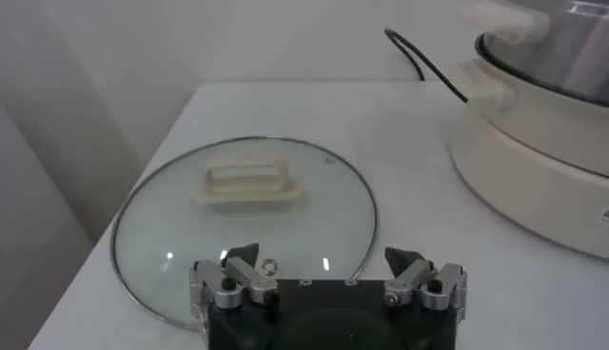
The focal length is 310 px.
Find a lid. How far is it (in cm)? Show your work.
Position in the image: (267, 191)
Edge pixels: (114, 264), (365, 184)
Span in the image = √((365 − 114)² + (264 − 184)²) = 263 px
Physical span ≈ 27.9 cm
Distance = focal length × physical span / span in the image = 310 × 27.9 / 263 = 32.9 cm
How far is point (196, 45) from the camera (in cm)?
59.1
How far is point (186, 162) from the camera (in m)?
0.41
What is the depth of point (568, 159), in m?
0.27
